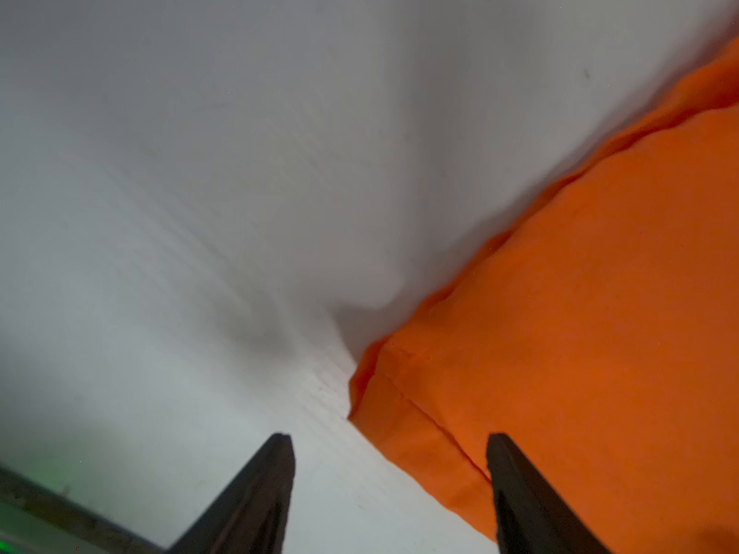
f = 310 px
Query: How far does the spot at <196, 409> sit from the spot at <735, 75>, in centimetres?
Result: Roughly 24.5 cm
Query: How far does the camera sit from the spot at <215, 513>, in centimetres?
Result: Roughly 6.8 cm
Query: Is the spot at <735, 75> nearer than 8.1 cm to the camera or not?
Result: Nope
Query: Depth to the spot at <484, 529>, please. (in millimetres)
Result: Roughly 156 mm
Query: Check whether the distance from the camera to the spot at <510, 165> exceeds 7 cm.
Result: Yep
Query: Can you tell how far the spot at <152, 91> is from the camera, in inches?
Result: Roughly 3.8 in
